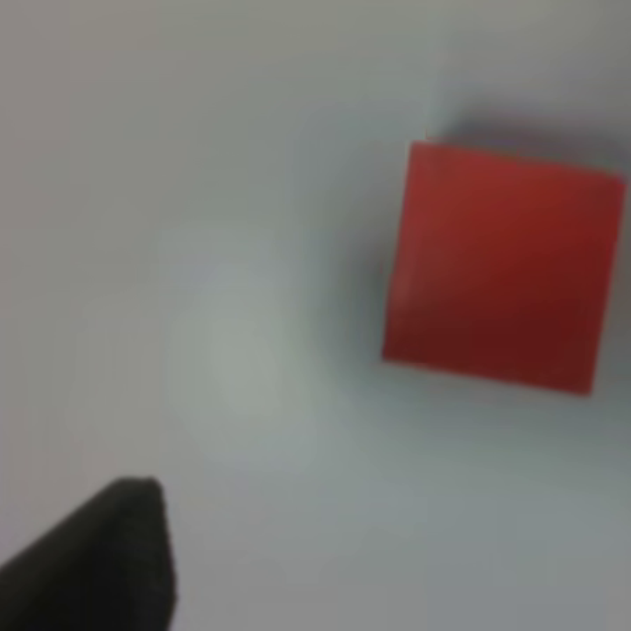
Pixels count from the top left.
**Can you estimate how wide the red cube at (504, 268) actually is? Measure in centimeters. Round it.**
~4cm

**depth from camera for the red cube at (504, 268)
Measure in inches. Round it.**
~6in

